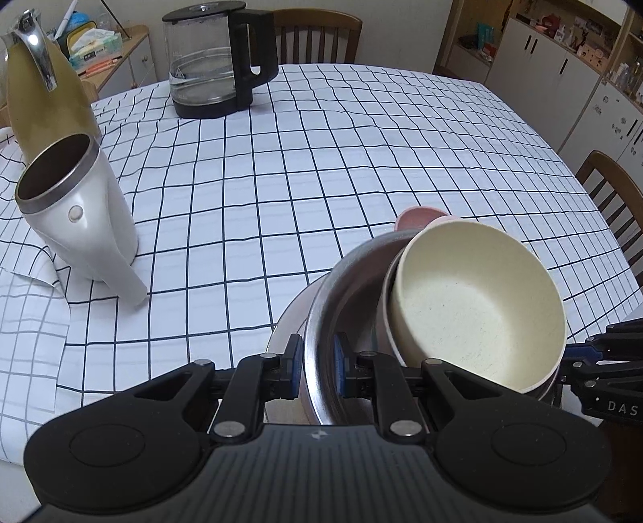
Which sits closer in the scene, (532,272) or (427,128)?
(532,272)

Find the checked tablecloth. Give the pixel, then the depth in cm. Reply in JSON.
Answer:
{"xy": [321, 169], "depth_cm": 35.8}

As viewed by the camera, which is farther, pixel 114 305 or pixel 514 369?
pixel 114 305

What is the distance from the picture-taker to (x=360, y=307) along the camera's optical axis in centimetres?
17.7

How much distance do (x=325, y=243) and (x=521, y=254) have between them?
0.19 m

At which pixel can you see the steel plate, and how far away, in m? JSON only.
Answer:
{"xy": [321, 322], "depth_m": 0.150}

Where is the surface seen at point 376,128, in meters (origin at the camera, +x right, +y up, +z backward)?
(0.090, 0.216, -0.420)

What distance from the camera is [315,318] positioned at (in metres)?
0.15

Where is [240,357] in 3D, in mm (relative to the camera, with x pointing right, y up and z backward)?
(-63, -72, -235)

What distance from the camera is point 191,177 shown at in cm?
33.6

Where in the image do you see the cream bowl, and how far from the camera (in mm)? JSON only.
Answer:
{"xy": [478, 305], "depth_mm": 174}

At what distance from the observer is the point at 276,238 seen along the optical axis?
30.0 centimetres

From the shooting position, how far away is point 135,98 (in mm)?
445

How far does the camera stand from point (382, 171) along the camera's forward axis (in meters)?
0.37

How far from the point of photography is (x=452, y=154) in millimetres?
411

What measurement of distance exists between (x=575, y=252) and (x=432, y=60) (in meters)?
1.27

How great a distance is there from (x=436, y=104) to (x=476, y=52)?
257.9 centimetres

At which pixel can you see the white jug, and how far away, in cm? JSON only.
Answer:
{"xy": [80, 217], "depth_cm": 16.4}

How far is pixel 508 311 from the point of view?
168mm

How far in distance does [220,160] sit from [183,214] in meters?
0.10

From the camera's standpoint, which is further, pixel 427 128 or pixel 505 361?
pixel 427 128
